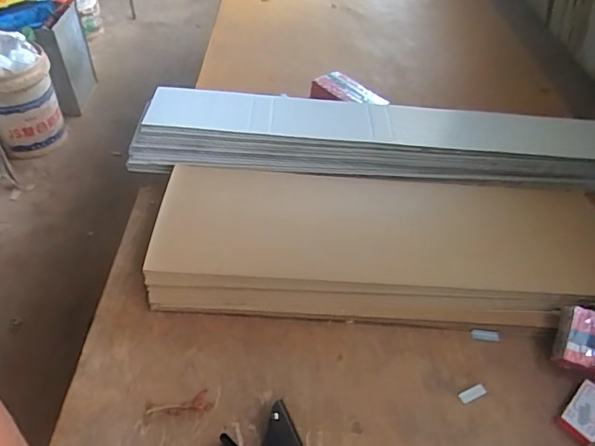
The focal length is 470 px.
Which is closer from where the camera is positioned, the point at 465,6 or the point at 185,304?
the point at 185,304

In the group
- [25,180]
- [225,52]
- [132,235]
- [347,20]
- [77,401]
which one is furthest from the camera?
[25,180]

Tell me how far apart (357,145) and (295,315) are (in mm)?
309

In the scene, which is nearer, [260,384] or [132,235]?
[260,384]

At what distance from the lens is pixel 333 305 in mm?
592

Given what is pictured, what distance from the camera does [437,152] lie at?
2.523ft

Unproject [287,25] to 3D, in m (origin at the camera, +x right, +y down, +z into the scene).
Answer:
(-0.025, -0.499, 1.186)

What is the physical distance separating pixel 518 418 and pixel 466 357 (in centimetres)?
8.6

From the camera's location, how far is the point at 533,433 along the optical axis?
526 mm

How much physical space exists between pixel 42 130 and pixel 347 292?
60.21 inches

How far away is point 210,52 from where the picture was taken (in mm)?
1074

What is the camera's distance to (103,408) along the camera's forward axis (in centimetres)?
50.2

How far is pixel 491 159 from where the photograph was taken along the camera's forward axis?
78.6 cm

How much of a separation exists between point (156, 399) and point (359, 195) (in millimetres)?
386

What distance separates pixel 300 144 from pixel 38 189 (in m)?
1.29

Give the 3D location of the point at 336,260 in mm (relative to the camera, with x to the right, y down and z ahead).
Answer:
(52, 49, 625)

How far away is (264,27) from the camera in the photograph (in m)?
1.18

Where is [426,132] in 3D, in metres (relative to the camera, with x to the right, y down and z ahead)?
(0.226, -0.159, 0.821)

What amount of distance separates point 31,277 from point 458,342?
4.442 feet

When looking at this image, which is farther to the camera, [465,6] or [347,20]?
[465,6]

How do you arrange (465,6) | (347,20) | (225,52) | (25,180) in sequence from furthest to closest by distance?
(25,180) > (465,6) > (347,20) > (225,52)

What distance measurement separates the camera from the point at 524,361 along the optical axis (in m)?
0.59

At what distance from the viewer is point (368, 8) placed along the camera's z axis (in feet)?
4.22
